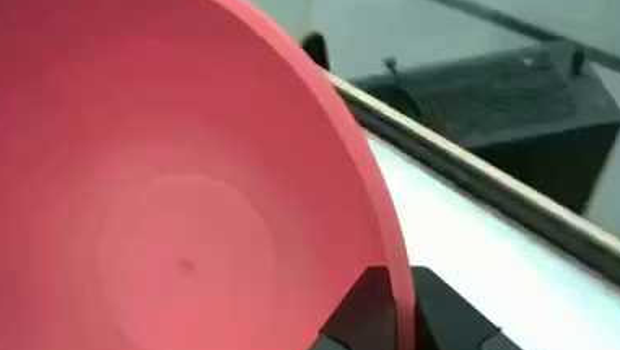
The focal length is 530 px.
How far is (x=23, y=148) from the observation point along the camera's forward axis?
6.08 inches

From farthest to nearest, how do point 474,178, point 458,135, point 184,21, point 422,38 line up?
point 422,38 > point 458,135 > point 474,178 > point 184,21

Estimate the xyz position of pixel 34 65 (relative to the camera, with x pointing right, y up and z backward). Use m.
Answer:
(-0.072, 0.028, -0.142)

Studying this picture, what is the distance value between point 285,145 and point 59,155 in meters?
0.07

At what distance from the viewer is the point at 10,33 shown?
0.13m

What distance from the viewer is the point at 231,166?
152 millimetres

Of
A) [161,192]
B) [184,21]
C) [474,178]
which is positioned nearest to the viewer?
[184,21]

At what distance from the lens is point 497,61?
1.07 m

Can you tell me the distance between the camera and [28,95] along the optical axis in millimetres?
147

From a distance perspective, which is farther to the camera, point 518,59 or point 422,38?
point 422,38

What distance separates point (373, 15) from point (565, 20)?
32.06 inches

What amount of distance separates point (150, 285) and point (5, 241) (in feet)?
0.14

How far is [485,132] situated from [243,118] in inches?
34.86

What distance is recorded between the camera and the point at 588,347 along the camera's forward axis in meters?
0.42

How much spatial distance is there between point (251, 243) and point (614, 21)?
96.68 inches

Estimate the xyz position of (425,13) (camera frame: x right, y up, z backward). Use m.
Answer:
(0.511, 0.706, -2.320)

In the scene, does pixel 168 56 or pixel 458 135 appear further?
pixel 458 135

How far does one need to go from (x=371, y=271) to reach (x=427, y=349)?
2.8cm

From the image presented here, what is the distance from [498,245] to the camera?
19.69 inches

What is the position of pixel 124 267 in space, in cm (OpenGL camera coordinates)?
(-5.8, -2.9, -16.5)

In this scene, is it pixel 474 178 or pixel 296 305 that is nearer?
pixel 296 305

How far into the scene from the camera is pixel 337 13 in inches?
94.92

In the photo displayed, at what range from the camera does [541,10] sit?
7.394 feet
